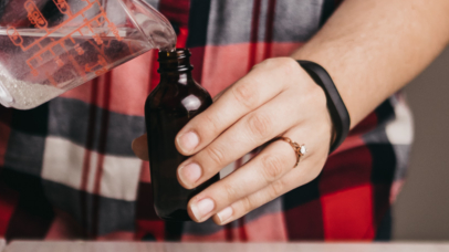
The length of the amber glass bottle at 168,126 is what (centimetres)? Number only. 10.1
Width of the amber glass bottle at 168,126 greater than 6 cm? no
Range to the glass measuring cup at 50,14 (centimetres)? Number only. 75.3
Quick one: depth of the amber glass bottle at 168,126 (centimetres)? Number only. 78.0
